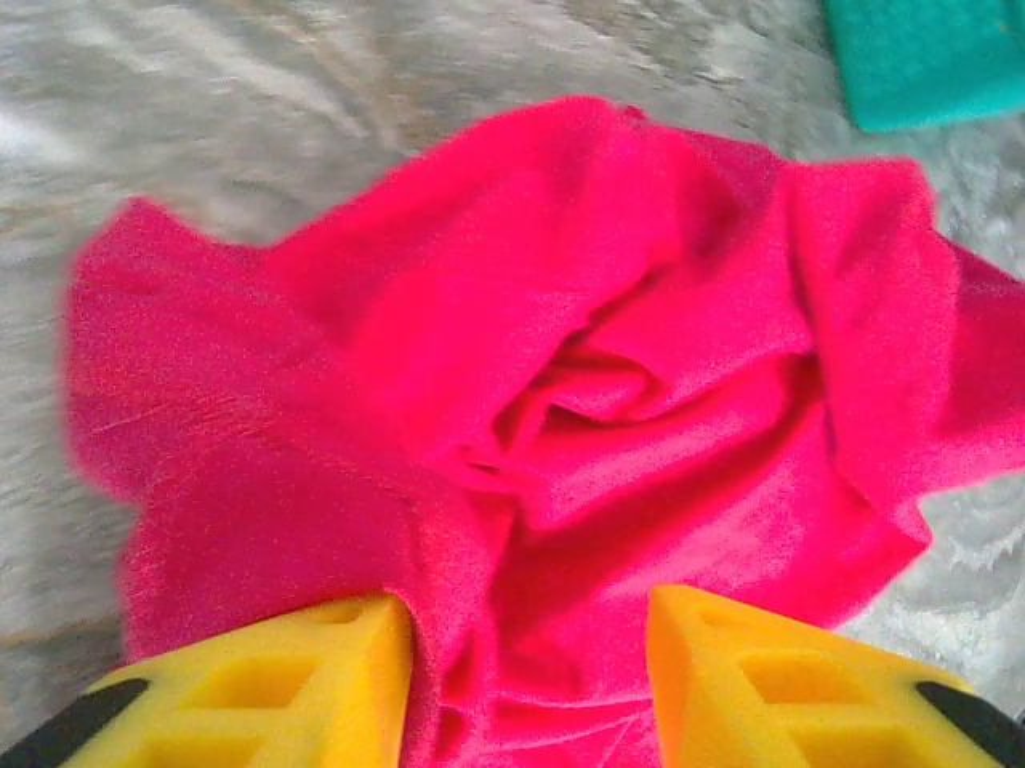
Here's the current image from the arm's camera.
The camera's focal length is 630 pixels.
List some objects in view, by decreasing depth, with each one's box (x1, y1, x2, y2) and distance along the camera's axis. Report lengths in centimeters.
1. teal plastic basket: [825, 0, 1025, 131], 33.6 cm
2. red cloth: [66, 98, 1025, 768], 19.0 cm

